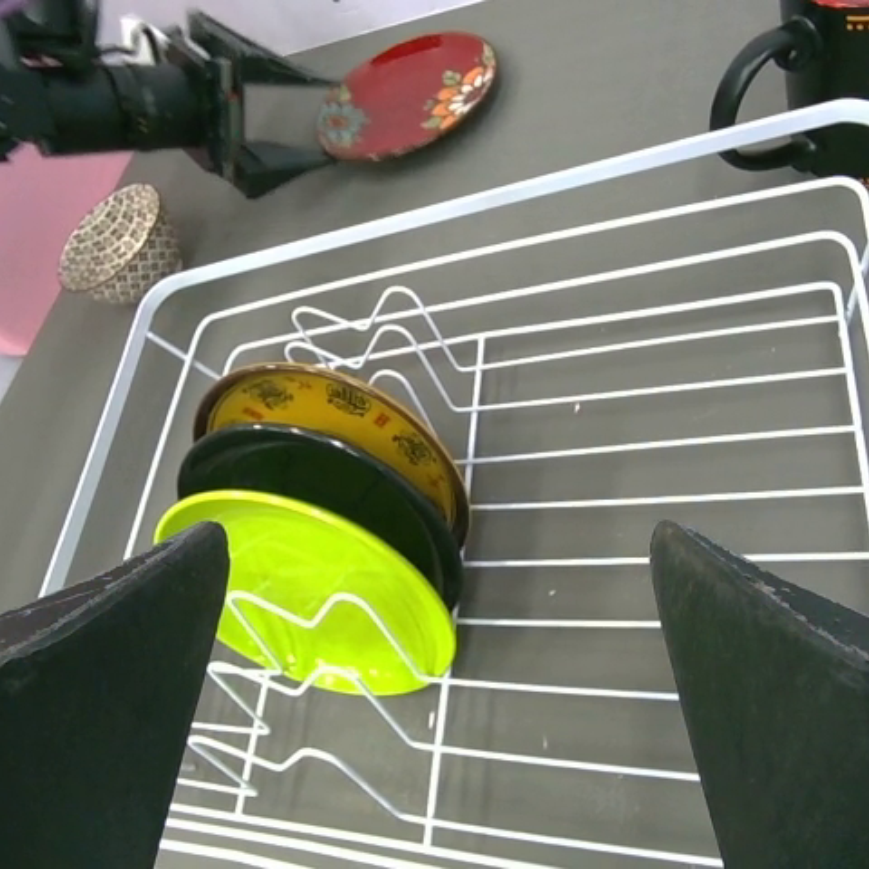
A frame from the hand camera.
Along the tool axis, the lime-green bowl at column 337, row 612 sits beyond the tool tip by 70 mm.
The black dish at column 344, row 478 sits 310 mm from the camera.
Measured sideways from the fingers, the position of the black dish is 45 mm to the left.
